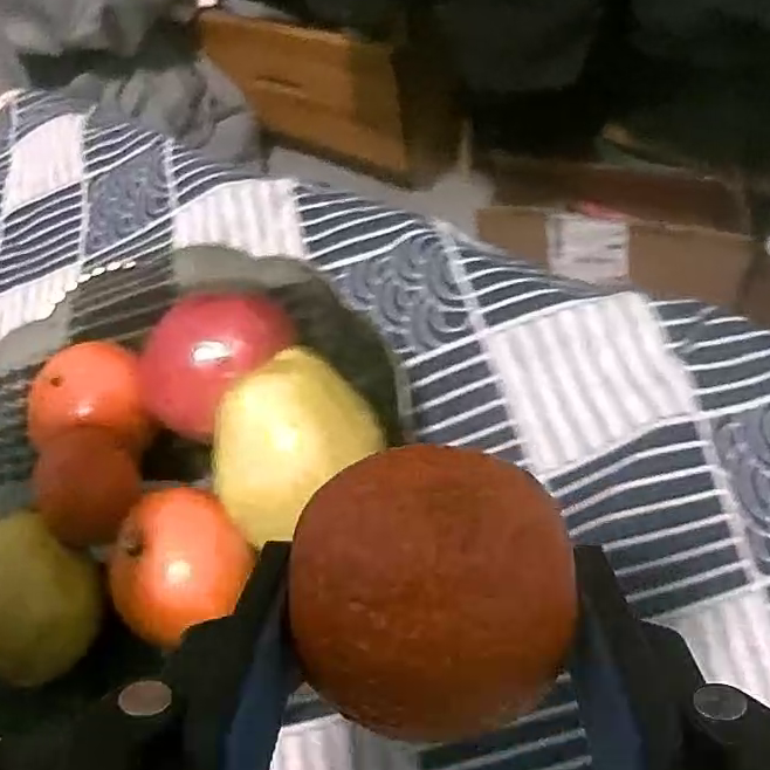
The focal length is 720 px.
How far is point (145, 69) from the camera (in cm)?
81.2
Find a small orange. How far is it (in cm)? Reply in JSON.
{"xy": [178, 558], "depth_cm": 24.4}
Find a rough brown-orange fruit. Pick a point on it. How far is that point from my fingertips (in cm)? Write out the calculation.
Where the fingertips would meet: pixel (436, 583), depth ≈ 12.9 cm
Rough brown-orange fruit: pixel (432, 596), depth ≈ 9.6 cm
Ahead = object depth − fingertip depth = 9.6 − 12.9 = -3.3 cm
Right of the fingertips ≈ -0.1 cm
Down from the fingertips ≈ -0.8 cm
Distance = √(ahead² + right² + down²) = √((-3.3)² + (-0.1)² + (-0.8)²) = 3.4 cm
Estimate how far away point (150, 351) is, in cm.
29.6
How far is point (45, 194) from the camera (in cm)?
44.0
